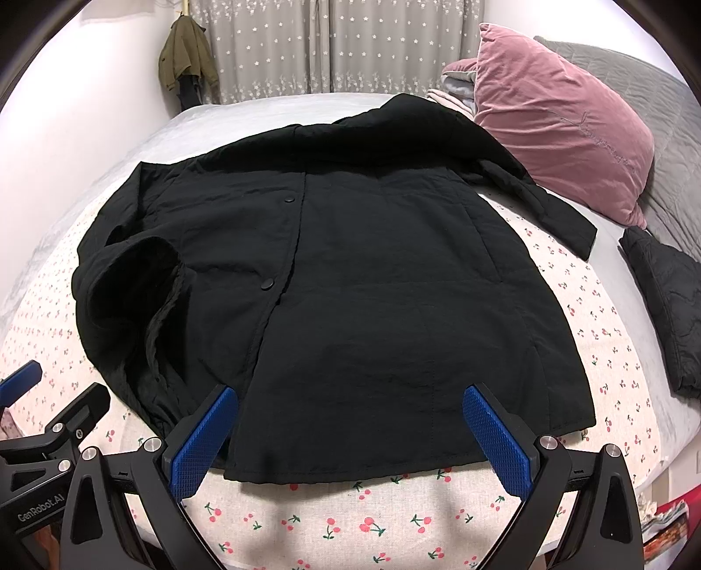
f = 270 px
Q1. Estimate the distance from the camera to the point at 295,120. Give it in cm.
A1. 70.6 cm

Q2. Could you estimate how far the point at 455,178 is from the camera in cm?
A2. 37.4 cm

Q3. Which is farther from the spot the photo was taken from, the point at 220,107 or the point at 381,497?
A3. the point at 220,107

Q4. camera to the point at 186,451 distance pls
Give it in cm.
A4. 6.3 cm

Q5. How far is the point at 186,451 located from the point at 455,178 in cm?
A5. 45.4 cm

